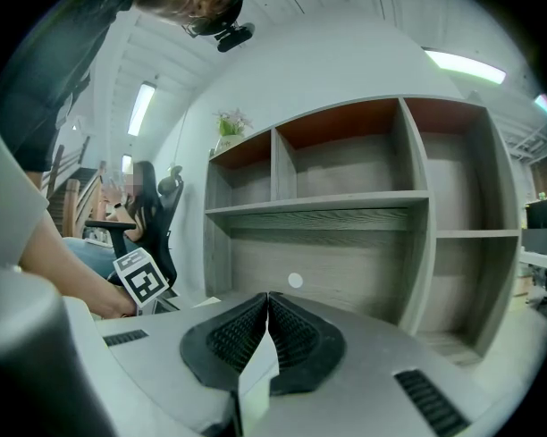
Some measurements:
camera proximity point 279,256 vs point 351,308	point 351,308
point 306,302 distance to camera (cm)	8.8
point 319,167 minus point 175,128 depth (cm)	-105.4
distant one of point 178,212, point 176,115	point 176,115
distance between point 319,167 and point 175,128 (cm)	216.0
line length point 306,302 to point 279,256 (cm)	36.2
